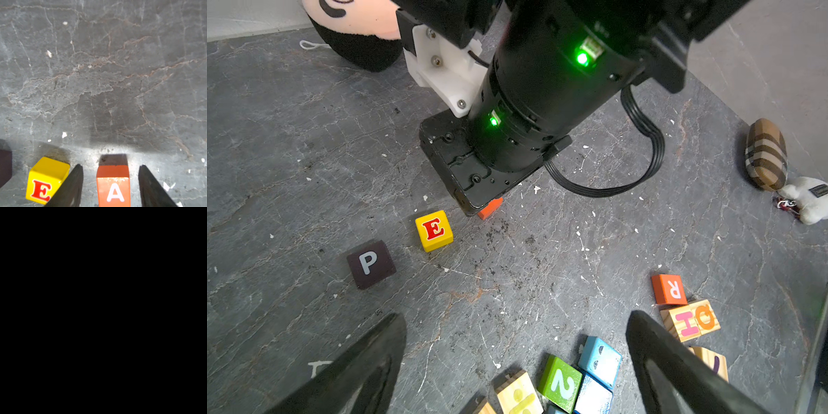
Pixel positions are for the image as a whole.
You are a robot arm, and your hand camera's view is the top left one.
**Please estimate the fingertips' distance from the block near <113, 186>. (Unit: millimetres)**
13 millimetres.

